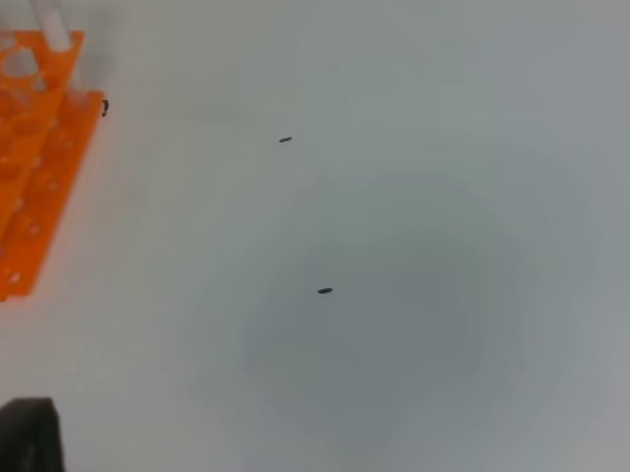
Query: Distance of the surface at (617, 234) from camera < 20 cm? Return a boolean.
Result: false
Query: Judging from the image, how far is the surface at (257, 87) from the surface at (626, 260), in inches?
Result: 10.4 in
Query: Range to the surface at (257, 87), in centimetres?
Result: 58.7 cm
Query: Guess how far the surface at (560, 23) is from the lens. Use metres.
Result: 0.619 m
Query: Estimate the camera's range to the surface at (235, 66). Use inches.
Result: 23.8 in
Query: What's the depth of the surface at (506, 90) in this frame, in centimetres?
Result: 57.5 cm
